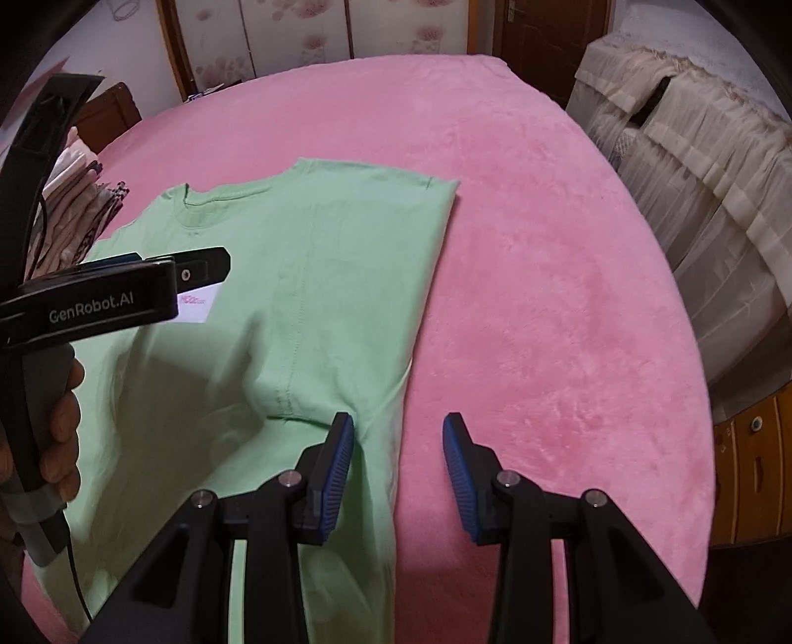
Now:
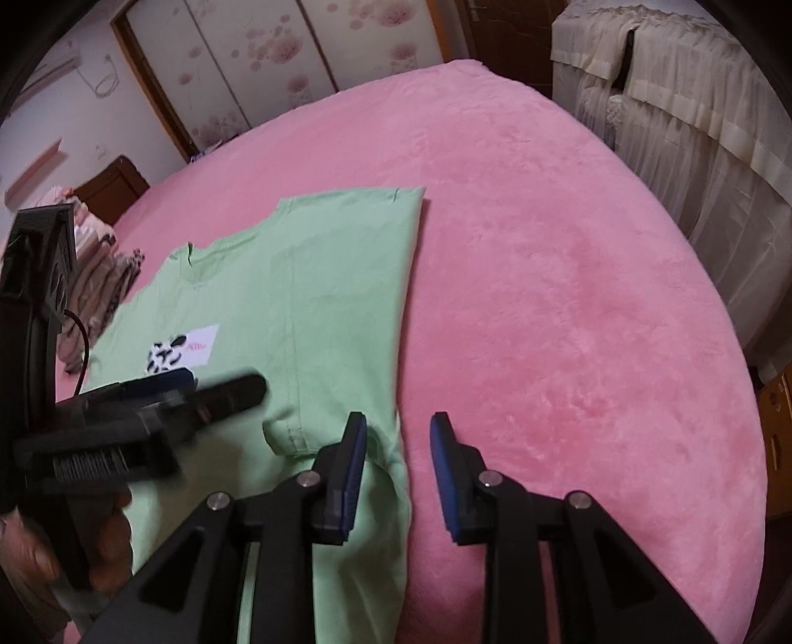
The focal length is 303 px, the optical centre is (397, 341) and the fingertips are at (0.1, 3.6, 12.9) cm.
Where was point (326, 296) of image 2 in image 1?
[344, 268]
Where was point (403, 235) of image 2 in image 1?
[432, 223]
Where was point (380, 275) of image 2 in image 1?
[404, 258]
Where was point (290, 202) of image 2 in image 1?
[311, 163]
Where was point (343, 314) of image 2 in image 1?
[361, 290]
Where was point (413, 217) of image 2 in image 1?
[444, 208]
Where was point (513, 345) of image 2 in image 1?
[533, 357]
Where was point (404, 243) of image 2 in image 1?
[432, 232]
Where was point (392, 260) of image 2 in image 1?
[418, 246]
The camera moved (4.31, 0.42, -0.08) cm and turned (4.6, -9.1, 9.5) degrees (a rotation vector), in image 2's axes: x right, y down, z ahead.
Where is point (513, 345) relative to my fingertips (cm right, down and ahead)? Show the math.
Same point in image 1: (533, 357)
Lens distortion: too large to triangulate
Estimated depth ≈ 14.2 cm
Right of the camera ≈ 5.7 cm
Down from the camera ≈ 0.2 cm
Offset = (right, down, depth) - fingertips = (5.7, 0.2, 14.2) - (0.1, 3.6, 12.9) = (5.6, -3.4, 1.3) cm
Between the fingers? no
